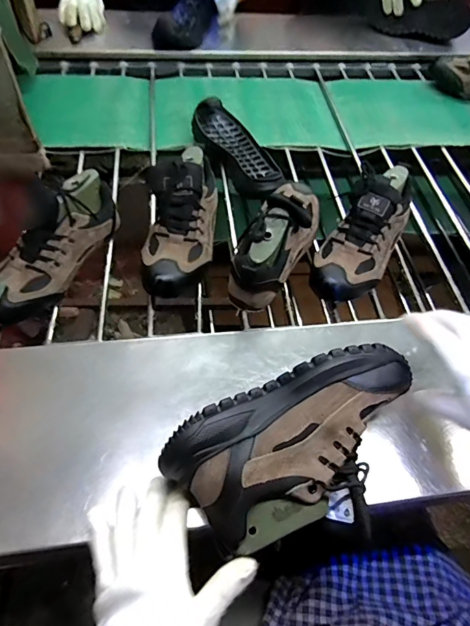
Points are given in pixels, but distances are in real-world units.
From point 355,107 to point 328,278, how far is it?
58.2 centimetres

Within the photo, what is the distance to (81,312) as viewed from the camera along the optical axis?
33.84 inches

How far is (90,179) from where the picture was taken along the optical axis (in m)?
0.622

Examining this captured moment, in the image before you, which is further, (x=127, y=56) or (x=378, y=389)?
(x=127, y=56)

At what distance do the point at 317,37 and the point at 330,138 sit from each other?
1.738 feet

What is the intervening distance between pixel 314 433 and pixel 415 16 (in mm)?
1189

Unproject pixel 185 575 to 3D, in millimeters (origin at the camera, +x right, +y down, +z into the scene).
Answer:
(-44, 233, 374)

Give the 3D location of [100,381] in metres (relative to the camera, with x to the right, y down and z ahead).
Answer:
(-0.165, 0.084, 0.516)

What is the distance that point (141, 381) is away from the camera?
0.522m

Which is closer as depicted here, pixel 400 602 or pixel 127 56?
pixel 400 602

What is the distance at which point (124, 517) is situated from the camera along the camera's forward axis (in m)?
0.415

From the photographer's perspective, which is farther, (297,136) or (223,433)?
(297,136)

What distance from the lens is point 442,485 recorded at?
472mm

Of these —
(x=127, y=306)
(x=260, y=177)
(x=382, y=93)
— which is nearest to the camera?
(x=260, y=177)

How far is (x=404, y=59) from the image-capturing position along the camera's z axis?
1.100m

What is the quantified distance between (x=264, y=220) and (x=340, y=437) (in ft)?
1.006

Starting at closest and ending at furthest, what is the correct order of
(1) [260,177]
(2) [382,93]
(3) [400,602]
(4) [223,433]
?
1. (4) [223,433]
2. (3) [400,602]
3. (1) [260,177]
4. (2) [382,93]

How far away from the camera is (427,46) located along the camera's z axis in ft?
3.571

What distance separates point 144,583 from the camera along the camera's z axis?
1.178 feet

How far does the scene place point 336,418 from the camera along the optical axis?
1.369ft

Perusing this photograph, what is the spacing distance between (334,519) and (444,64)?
3.578 feet

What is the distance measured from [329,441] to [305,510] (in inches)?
2.72

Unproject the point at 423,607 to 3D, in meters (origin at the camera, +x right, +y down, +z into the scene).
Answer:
(0.226, 0.353, 0.506)
